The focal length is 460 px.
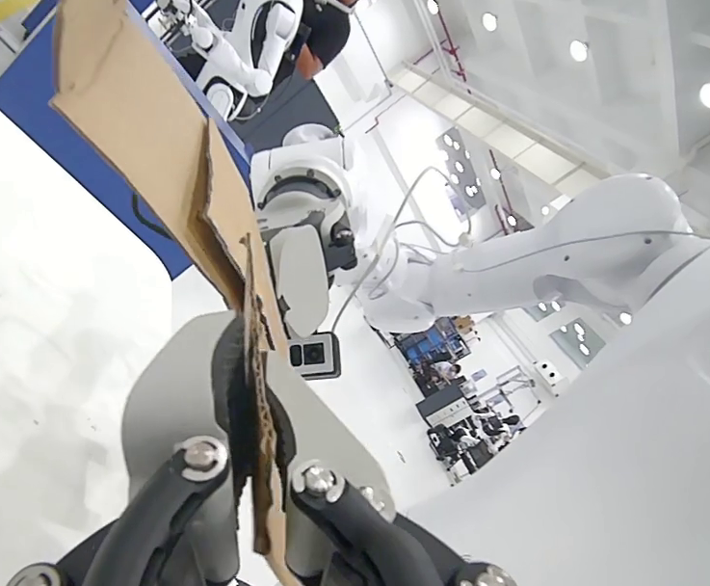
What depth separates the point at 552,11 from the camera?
5343 mm

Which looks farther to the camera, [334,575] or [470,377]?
[470,377]

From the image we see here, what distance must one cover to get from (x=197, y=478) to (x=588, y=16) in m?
6.048

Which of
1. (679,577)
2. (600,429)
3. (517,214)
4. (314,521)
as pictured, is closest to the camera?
(314,521)

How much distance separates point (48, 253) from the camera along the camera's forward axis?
41.9 cm

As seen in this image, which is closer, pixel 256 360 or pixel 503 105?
pixel 256 360

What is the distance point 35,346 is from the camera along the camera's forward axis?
33.1 cm

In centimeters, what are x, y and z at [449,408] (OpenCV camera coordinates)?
(120.1, 146.9, 606.1)

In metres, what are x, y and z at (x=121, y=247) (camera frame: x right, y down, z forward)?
(-0.298, -0.063, 0.564)

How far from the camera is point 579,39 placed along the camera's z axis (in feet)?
17.364

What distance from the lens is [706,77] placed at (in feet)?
15.365

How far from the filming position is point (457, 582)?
0.071 meters

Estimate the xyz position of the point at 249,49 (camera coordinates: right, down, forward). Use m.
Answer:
(-0.478, -1.098, 2.165)

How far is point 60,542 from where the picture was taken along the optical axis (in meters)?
0.249

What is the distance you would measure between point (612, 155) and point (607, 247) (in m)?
5.992

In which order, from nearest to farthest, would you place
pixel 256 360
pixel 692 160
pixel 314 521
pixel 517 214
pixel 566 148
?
pixel 314 521 < pixel 256 360 < pixel 692 160 < pixel 566 148 < pixel 517 214

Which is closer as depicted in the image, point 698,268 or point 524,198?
point 698,268

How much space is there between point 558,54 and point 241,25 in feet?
15.079

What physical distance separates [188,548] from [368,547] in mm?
31

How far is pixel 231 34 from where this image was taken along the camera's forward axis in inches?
87.35

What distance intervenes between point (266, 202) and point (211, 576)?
31.0 centimetres

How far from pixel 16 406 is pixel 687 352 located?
0.466 m

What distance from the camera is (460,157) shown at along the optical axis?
6667 mm
